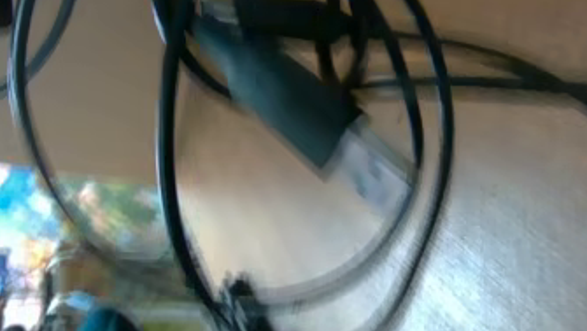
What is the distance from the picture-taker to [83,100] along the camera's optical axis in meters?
0.759

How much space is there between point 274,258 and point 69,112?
1.349 feet

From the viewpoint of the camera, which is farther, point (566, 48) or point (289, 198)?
point (289, 198)

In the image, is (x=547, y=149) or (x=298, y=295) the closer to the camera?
(x=547, y=149)

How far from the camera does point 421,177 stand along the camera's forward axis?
32.7 cm

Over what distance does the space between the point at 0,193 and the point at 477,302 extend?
7.295ft

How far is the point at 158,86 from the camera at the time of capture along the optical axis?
31.24 inches

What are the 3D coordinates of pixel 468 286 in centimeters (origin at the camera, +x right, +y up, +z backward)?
(8.8, -6.1, -28.0)

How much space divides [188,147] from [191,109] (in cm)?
5.2

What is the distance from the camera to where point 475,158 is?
29.0 cm

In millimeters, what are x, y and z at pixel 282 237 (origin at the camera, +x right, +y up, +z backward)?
(-8, -61, -476)

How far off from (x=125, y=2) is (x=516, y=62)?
1.913ft

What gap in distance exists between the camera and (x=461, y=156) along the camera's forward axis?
30.0 cm

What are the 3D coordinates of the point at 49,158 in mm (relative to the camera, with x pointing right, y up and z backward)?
(-321, 8, -763)

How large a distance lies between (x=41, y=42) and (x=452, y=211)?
593 millimetres

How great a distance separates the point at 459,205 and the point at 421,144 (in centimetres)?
4.8

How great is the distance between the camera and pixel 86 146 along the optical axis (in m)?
0.780

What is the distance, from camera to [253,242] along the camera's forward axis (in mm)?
532

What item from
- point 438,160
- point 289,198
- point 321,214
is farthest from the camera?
point 289,198

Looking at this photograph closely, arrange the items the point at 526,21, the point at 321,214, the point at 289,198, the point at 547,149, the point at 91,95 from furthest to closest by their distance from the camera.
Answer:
the point at 91,95 → the point at 289,198 → the point at 321,214 → the point at 526,21 → the point at 547,149

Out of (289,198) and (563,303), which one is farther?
(289,198)

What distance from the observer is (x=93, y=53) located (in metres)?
0.745

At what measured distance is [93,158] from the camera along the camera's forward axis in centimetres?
78.8
